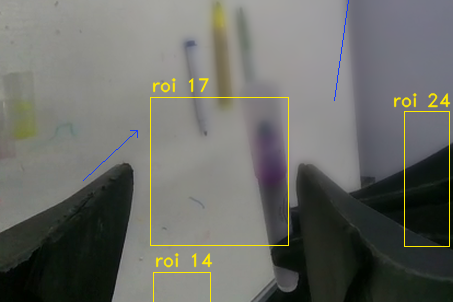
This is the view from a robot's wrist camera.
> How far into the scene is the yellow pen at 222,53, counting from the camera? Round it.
The depth is 41 centimetres.
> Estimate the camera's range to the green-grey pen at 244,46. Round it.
I'd estimate 45 centimetres.
